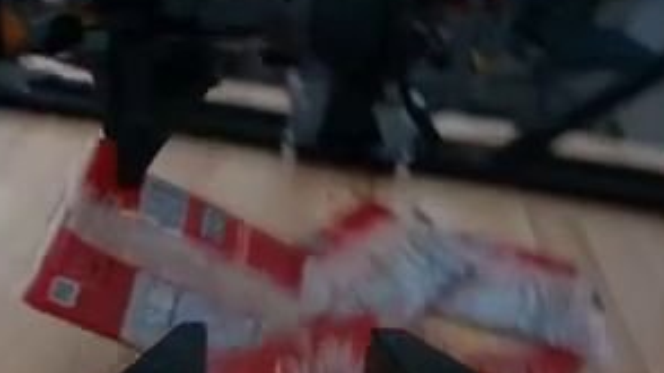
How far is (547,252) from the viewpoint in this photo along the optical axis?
61.9cm

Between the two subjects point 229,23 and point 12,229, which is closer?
point 229,23

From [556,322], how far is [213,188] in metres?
0.302

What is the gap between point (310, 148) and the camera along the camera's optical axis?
0.723m

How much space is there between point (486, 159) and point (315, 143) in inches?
6.45

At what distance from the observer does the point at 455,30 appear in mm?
3110

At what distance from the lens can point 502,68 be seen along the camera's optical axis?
11.391 feet

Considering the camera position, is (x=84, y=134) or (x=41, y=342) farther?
(x=84, y=134)

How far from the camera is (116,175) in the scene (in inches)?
15.00

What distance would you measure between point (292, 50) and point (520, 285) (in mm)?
243

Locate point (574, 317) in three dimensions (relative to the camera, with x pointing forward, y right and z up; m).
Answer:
(0.483, 0.151, -0.084)

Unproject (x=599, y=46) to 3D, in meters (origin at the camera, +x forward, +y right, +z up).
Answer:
(3.458, 1.159, 0.611)

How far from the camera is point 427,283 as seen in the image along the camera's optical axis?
488mm

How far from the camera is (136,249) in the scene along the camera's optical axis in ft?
1.241

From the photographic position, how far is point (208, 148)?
27.95 inches

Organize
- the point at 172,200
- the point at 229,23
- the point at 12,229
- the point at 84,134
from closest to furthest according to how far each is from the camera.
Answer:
the point at 229,23 < the point at 172,200 < the point at 12,229 < the point at 84,134

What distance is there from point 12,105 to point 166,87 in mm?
428

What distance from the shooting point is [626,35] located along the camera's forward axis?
3.604m

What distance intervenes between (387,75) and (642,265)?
268 mm

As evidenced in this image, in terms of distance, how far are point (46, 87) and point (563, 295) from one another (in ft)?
1.819

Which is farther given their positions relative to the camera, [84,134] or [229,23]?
[84,134]

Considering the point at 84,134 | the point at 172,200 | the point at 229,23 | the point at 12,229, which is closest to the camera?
the point at 229,23

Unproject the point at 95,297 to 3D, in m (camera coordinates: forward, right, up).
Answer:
(0.357, -0.120, -0.056)
